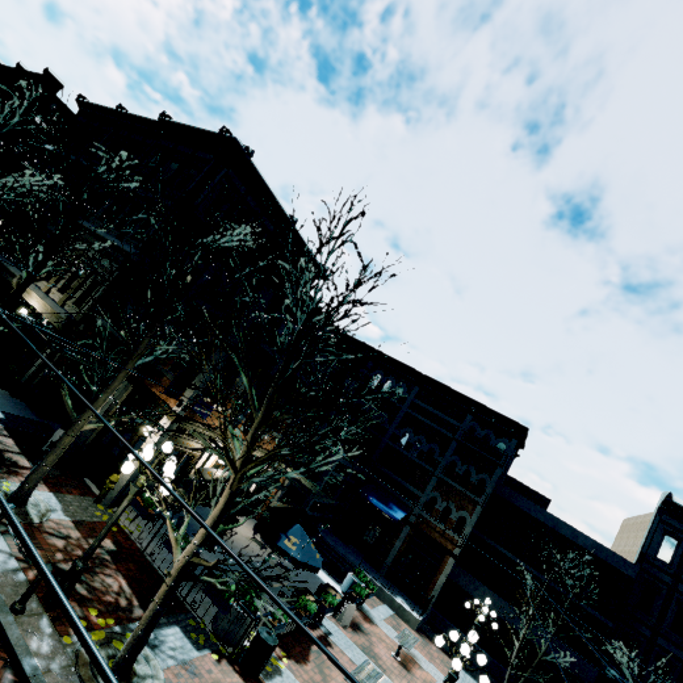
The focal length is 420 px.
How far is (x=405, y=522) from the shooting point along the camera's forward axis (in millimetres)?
26272

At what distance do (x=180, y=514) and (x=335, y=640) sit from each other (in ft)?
24.0

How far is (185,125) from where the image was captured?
20413mm

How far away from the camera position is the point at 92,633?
29.0 ft

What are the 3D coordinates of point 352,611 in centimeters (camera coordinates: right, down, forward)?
(47, 1061, 1717)

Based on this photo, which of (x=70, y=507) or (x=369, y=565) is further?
(x=369, y=565)

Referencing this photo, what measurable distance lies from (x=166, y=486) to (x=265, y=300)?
12644 millimetres

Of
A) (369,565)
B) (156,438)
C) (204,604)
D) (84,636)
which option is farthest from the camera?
(369,565)

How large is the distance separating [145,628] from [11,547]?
12.7 ft

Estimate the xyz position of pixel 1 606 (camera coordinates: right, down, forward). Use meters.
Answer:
(-6.19, 4.82, 8.10)

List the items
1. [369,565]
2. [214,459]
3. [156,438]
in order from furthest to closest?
[369,565] > [214,459] > [156,438]

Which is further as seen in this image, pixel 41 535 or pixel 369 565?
pixel 369 565

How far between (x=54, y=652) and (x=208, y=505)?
11418mm

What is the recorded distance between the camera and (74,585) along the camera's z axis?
9.03 m

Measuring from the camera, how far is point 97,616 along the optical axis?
30.9 feet

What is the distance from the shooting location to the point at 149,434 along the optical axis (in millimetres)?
12515

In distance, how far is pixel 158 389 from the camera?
50.2ft

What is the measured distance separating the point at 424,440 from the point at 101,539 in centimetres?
2162

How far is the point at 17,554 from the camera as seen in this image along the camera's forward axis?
377 inches

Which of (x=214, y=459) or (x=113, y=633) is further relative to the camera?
(x=214, y=459)

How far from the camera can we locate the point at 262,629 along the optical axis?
432 inches

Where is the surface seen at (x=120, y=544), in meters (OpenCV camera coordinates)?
(-6.28, 5.75, 12.44)

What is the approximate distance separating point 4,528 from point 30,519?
2.70ft
